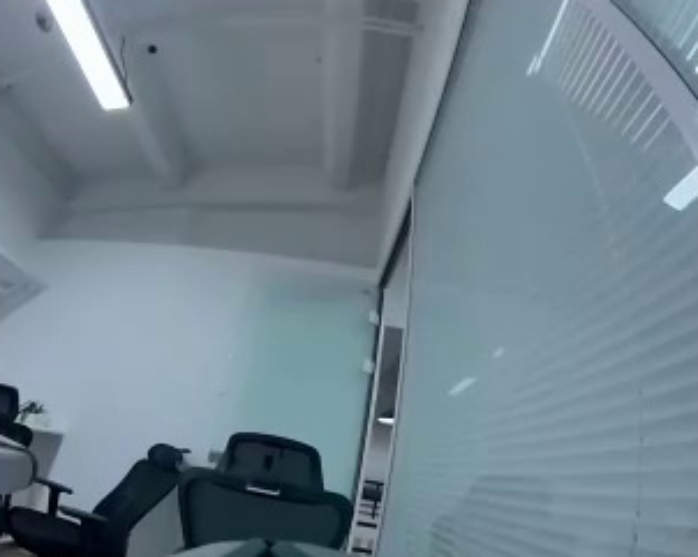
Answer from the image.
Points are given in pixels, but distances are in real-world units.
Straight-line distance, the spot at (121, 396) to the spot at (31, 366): 0.93 m.
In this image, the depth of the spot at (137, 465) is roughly 1.61 m.
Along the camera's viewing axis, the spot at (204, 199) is 2.84 m out.
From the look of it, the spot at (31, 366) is 1.91 m from the camera.
